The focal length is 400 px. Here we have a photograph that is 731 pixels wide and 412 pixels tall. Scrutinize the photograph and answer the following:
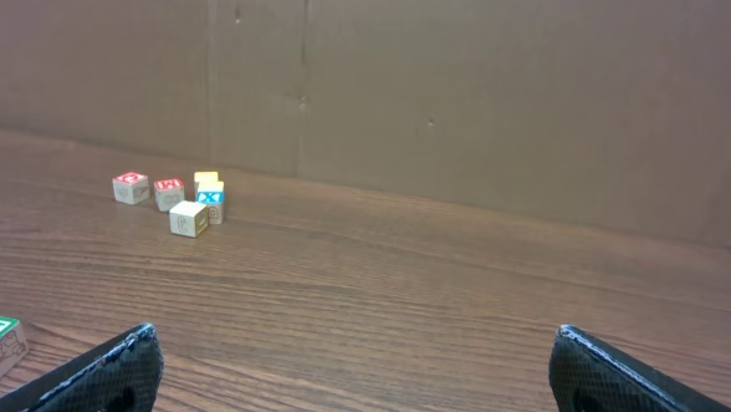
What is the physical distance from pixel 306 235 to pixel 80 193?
0.306 m

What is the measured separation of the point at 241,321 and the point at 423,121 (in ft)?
1.224

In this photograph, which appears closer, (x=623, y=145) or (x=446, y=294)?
(x=446, y=294)

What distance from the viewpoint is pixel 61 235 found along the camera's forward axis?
0.427 m

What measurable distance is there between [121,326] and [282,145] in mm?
364

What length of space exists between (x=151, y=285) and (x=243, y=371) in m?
0.140

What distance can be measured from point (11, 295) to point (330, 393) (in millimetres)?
292

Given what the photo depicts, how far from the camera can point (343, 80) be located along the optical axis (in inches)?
22.49

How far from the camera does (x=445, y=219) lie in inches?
22.65

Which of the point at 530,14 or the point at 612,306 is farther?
the point at 530,14

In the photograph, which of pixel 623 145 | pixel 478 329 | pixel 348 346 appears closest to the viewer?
pixel 348 346

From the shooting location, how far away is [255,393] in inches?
11.41

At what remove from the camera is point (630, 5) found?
1.605 feet

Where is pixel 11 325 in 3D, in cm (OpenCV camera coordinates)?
(-25.0, 8.4, 27.6)

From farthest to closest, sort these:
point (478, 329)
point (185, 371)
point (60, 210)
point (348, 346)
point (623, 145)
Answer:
point (623, 145), point (60, 210), point (478, 329), point (348, 346), point (185, 371)

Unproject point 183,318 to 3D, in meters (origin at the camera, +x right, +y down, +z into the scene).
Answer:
(-0.158, 0.097, 0.345)

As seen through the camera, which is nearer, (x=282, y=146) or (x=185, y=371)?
(x=185, y=371)

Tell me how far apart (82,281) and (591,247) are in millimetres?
601

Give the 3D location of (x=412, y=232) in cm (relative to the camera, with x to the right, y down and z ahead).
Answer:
(6.0, 3.4, 52.9)

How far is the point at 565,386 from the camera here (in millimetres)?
90

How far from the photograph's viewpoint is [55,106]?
0.661m

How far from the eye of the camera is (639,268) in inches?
20.44

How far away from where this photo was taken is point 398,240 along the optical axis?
0.505 m
